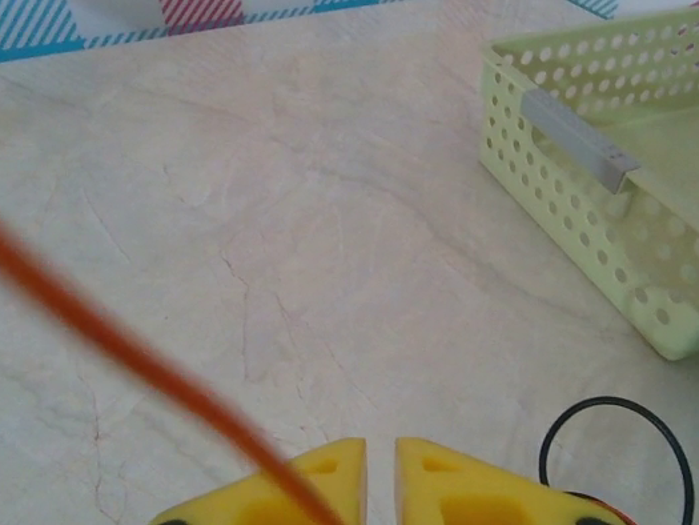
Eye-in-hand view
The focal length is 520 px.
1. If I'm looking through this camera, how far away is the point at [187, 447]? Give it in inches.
approx. 8.9 in
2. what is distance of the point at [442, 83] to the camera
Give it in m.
approx. 0.460 m
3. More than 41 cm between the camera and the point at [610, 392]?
no
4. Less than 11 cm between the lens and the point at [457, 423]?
no
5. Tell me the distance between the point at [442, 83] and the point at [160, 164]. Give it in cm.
approx. 24.8 cm
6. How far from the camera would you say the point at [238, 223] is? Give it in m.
approx. 0.328 m
